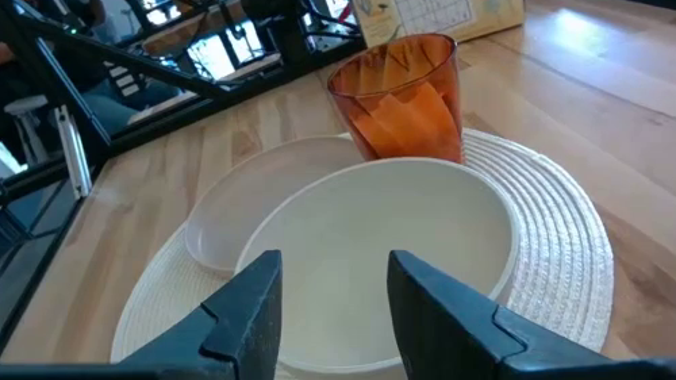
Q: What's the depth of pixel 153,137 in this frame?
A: Looks like 71.7 cm.
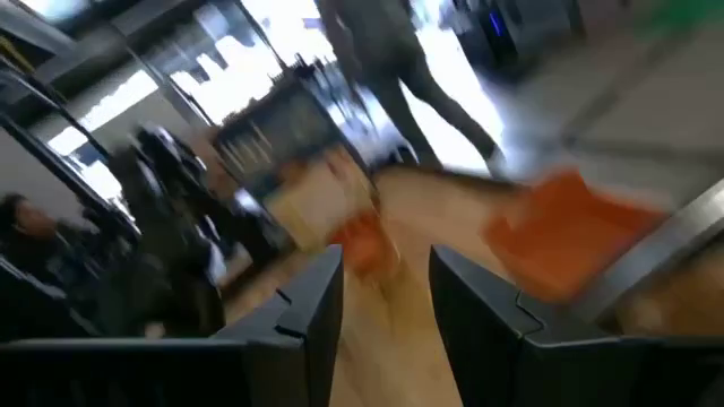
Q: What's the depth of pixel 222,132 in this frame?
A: Looks like 59.2 cm.
